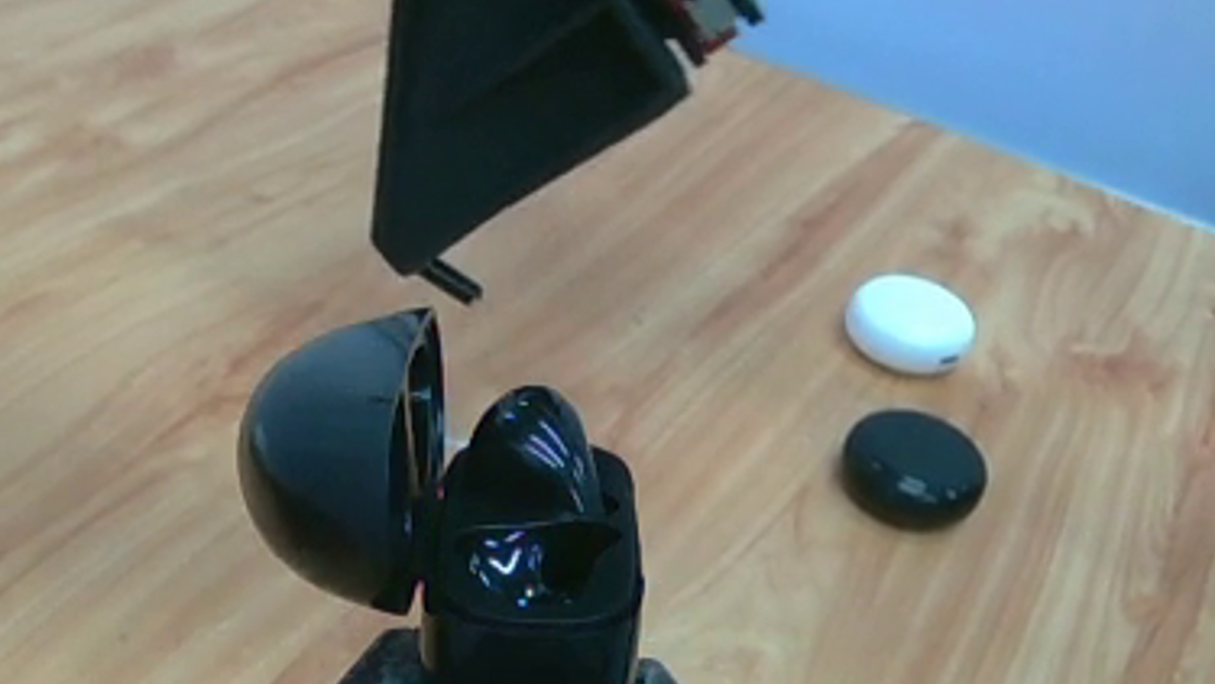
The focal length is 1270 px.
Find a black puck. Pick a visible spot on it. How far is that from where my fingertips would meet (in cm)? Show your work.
Where the fingertips would meet: at (522, 675), depth ≈ 14.9 cm
Black puck: at (915, 471), depth ≈ 41.7 cm
Forward = object depth − fingertip depth = 41.7 − 14.9 = 26.8 cm
Right of the fingertips ≈ 12.8 cm
Down from the fingertips ≈ -3.3 cm
Distance = √(forward² + right² + down²) = √(26.8² + 12.8² + (-3.3)²) = 29.9 cm
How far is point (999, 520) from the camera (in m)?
0.435
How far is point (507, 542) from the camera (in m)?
0.116
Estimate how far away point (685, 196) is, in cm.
57.0
